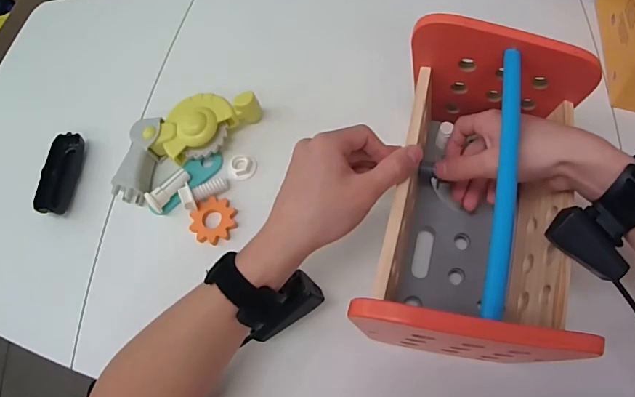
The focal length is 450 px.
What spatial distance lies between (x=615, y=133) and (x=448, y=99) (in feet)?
0.782

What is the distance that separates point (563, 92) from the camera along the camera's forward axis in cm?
36.2

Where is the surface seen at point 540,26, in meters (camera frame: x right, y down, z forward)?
(0.315, -0.237, 0.539)

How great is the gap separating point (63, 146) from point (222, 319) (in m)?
0.391

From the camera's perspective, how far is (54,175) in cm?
52.4

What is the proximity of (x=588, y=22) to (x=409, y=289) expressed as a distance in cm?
47.0

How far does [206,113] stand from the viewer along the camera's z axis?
1.616ft

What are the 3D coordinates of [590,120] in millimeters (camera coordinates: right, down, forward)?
(337, -89, 473)

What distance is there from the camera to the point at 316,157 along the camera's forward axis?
33.8cm

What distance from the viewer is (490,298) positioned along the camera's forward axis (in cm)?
26.4

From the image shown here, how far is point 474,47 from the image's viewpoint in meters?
0.358

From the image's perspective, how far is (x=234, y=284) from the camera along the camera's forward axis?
322 mm

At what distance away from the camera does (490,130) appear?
350 mm

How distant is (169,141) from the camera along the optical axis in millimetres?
492

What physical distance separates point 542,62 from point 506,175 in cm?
13.0

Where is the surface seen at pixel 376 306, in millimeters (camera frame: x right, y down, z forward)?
(35, 65, 260)
